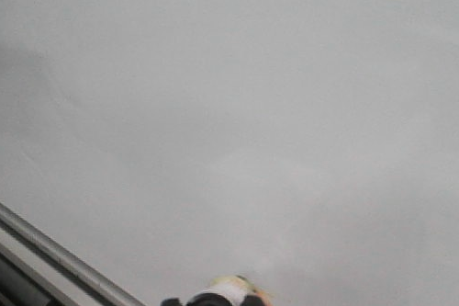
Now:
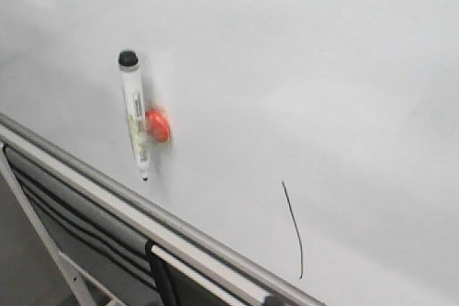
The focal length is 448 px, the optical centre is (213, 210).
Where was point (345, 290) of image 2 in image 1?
out of view
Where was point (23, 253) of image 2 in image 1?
out of view
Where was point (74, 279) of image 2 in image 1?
out of view
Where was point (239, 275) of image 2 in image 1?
out of view
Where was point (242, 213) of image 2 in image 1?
[186, 269]
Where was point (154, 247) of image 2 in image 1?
out of view
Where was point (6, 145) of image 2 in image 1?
out of view
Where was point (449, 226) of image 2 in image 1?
out of view
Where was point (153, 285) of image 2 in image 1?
out of view
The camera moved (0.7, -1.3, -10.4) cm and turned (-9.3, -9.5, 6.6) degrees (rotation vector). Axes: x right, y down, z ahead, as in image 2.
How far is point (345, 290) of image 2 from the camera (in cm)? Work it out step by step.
Match in image 1: out of view, so can't triangulate
Depth ≈ 35.6 cm
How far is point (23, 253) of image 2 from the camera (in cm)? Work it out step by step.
Match in image 1: out of view, so can't triangulate
Depth ≈ 112.9 cm
